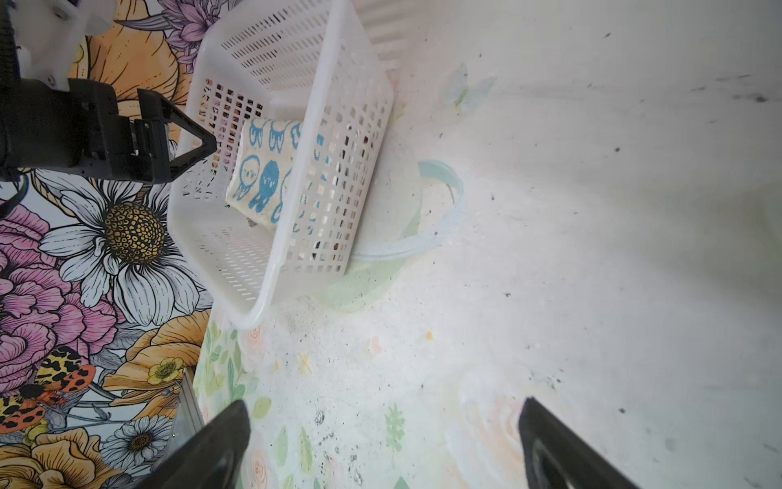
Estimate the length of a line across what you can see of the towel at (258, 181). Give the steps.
True span ≈ 12.3 cm
Edges: (249, 218), (274, 120)
Span in pixels = √((274 - 249)² + (218 - 120)²) = 101 px
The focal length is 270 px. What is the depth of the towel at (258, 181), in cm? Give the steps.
Depth = focal length × true span / span in pixels = 270 × 12.3 / 101 = 32.9 cm
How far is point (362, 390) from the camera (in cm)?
26.4
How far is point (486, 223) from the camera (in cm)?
20.2
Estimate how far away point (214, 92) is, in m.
0.402
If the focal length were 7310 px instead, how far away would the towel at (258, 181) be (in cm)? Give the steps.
Depth = focal length × true span / span in pixels = 7310 × 12.3 / 101 = 890.2 cm
